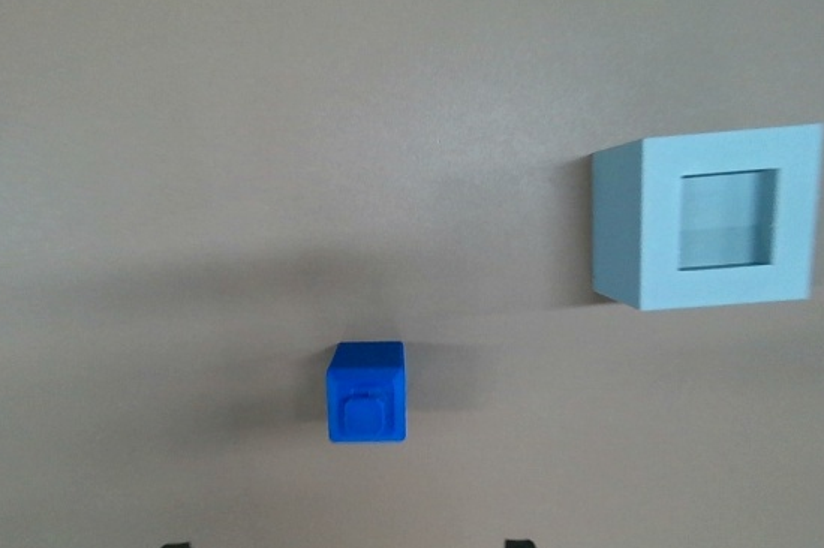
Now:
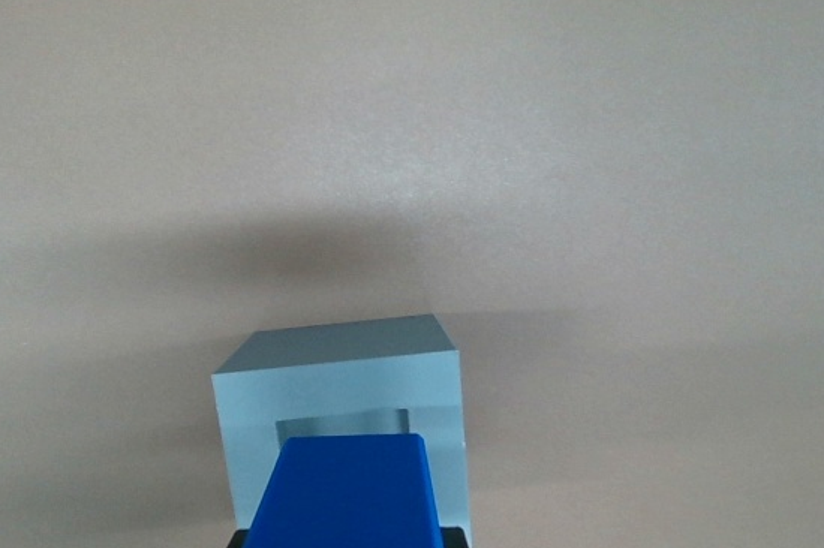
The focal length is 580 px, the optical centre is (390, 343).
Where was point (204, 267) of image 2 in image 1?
[568, 100]
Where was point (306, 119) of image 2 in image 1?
out of view
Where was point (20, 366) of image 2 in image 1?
[415, 177]
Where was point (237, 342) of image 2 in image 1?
[585, 162]
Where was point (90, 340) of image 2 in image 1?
[472, 157]
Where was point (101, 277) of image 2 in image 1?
[487, 106]
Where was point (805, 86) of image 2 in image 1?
out of view
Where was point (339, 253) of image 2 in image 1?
[672, 92]
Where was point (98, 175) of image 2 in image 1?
[496, 25]
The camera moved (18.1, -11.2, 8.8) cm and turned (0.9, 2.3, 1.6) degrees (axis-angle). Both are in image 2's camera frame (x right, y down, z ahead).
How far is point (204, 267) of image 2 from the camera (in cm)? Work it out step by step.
Match in image 1: (568, 100)
Lens distortion: small
Corrected for the turn = (568, 100) rotated by (-0.9, -2.3, -1.6) degrees = (535, 109)
Shift in x = 535 - 204 = 331 px
Pixels from centre = 535 - 390 = 145 px
Depth = (focal length × move right - pixels from centre × move ahead) / shift = (580 × 18.1 - 145 × 8.8) / 331 = (10498 - 1276) / 331 = 9222 / 331 = 27.9 cm
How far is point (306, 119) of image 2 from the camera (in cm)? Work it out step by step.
Match in image 1: out of view, so can't triangulate
Depth by eye ≈ 26.5 cm
